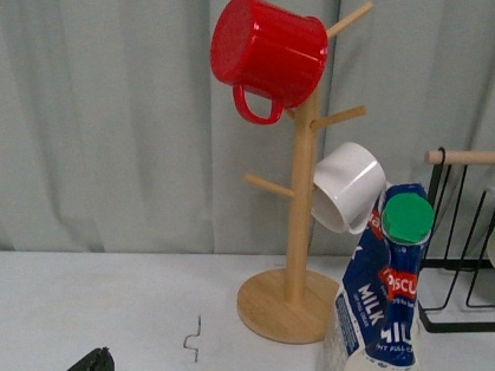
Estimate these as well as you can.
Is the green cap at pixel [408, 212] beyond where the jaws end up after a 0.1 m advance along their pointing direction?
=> Yep.
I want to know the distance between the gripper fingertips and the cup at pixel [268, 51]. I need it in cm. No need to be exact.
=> 30
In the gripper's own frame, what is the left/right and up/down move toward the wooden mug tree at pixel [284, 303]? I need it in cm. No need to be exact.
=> 2 to the right, 24 down
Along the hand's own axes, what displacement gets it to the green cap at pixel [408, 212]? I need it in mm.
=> 86 to the right, 53 down, 187 forward
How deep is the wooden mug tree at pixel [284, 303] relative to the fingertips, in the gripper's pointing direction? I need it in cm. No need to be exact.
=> 34
